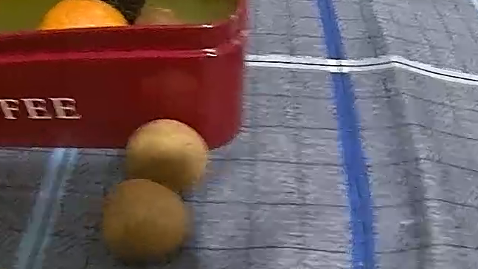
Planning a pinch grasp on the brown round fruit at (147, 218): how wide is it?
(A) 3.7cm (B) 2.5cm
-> B
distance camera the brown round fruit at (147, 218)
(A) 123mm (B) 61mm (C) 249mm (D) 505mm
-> A
